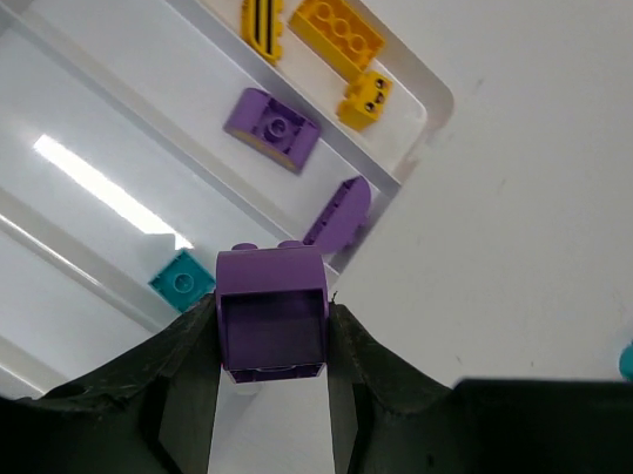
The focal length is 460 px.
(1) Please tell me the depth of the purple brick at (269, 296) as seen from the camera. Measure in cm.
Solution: 13.3
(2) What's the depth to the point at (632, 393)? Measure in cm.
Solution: 3.4
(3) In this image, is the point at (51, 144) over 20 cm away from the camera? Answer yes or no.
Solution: Yes.
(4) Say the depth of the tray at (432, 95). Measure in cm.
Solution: 36.0
